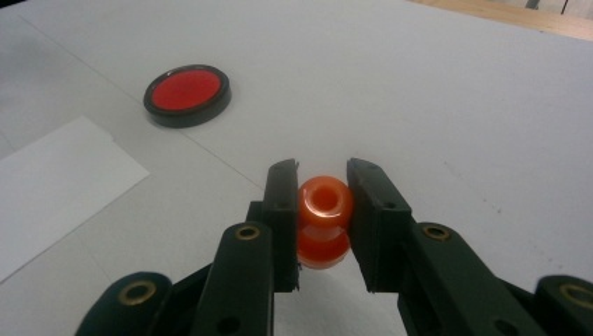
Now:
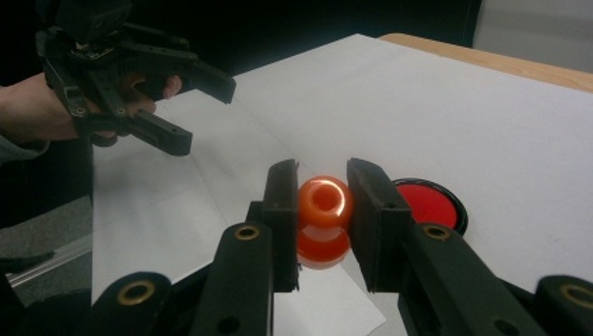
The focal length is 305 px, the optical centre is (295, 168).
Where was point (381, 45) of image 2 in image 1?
out of view
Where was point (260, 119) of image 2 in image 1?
[57, 39]
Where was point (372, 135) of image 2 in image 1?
[173, 40]
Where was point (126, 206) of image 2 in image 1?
out of view
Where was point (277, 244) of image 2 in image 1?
on the gripper
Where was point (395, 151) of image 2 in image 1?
[190, 50]
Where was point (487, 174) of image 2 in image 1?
[261, 56]
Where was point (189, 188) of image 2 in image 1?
out of view
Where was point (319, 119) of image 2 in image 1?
[123, 32]
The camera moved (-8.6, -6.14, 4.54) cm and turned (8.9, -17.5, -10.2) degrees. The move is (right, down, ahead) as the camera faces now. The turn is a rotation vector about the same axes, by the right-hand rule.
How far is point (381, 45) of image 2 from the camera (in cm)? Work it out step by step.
Match in image 1: out of view, so can't triangulate
Depth ≈ 52.3 cm
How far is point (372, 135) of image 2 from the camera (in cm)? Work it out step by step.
Match in image 1: (173, 40)
Lens distortion: small
Without the rotation = (173, 40) rotated by (-8.9, 17.5, 10.2) degrees = (293, 89)
Parallax in x = 293 − 372 = -79 px
Pixels from centre = 293 − 295 = -2 px
Depth = (focal length × move right − pixels from centre × move ahead) / parallax = (305 × (-8.6) − (-2) × 4.54) / (-79) = (-2623 − (-9.08)) / (-79) = -2613.92 / (-79) = 33.1 cm
